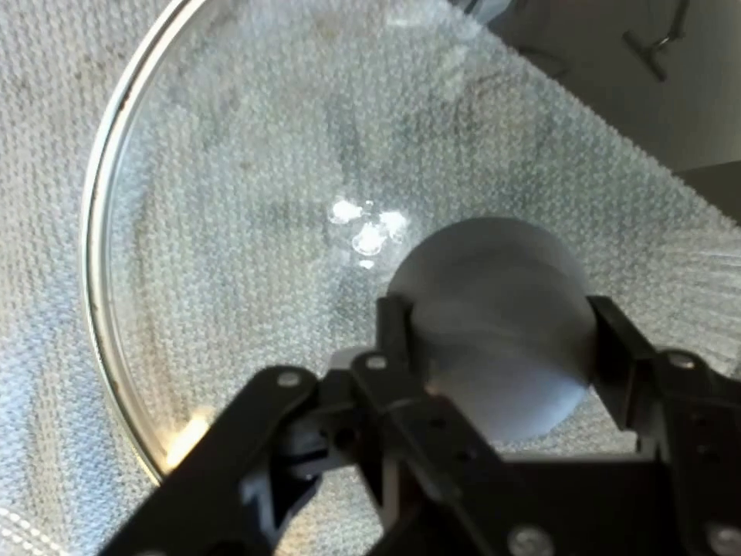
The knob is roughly 5.0 cm across.
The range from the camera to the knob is 15.1 cm.
